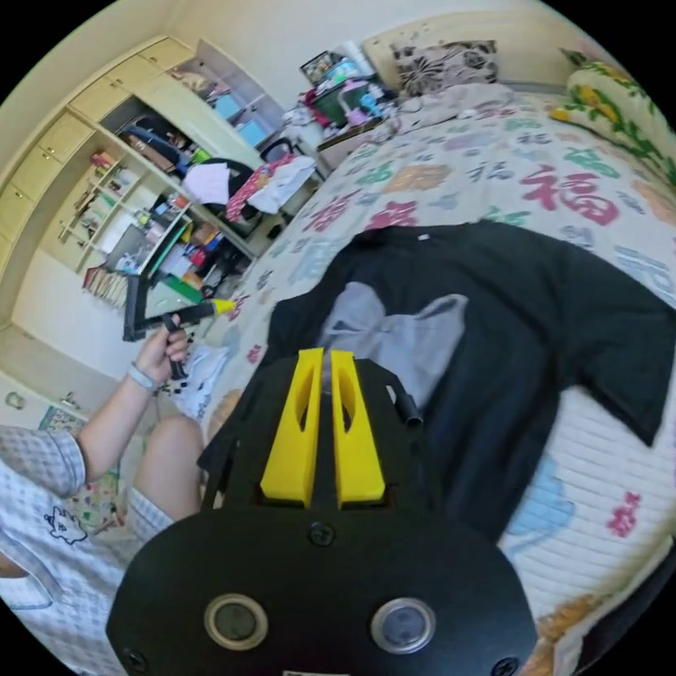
| depth of the spot at pixel (305, 332) | 47.9 cm |
| the spot at pixel (531, 365) distance from lens | 22.0 cm |
| the spot at pixel (427, 215) distance to camera | 47.6 cm |
| the spot at pixel (385, 210) depth estimate | 57.8 cm |
| measured depth of the spot at pixel (272, 428) | 7.3 cm |
| the spot at pixel (505, 226) range from camera | 32.8 cm |
| point-to-point distance the spot at pixel (505, 226)–the spot at pixel (427, 215) | 19.3 cm |
